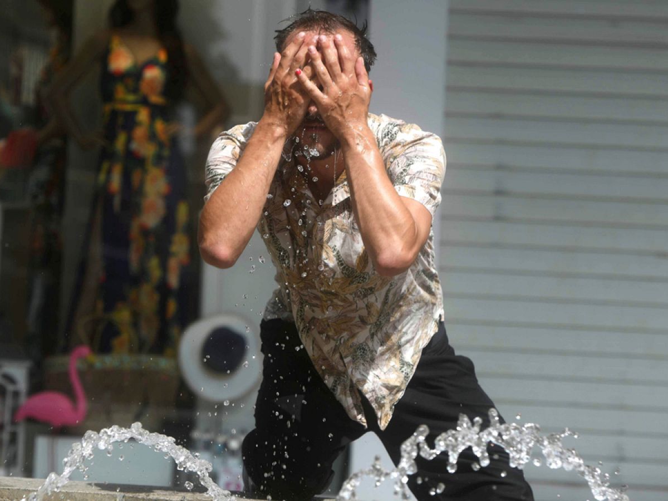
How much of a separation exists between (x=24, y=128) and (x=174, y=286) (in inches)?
58.2

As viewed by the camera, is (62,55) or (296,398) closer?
(296,398)

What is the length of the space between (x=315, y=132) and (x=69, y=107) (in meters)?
6.61

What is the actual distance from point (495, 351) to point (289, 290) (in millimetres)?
4777

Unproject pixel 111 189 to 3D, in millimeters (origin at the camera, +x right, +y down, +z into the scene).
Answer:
(-1348, -369, 10888)

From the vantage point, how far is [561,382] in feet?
32.4

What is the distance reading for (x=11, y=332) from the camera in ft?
36.7

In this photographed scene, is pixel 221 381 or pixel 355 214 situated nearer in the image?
pixel 355 214

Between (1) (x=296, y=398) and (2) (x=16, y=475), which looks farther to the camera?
(2) (x=16, y=475)

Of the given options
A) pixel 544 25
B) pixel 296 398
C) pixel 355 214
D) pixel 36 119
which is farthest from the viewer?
pixel 36 119

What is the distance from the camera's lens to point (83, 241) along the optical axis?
11190mm

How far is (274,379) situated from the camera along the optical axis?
546 cm

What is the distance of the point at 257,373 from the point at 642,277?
224 cm

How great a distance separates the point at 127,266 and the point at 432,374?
5.86 m

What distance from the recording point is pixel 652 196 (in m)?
9.89

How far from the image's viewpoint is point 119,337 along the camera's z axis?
1085cm

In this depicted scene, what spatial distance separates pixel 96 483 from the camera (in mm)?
5385

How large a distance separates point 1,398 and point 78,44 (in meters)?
2.32

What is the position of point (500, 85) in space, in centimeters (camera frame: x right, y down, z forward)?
(90, -89, 979)

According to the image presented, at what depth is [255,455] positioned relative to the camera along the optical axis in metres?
5.45

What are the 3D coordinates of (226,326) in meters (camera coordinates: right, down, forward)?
(-0.62, 0.44, 10.51)

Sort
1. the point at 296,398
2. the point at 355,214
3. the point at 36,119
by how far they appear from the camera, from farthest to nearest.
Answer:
1. the point at 36,119
2. the point at 296,398
3. the point at 355,214

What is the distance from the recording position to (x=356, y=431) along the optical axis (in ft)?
17.5
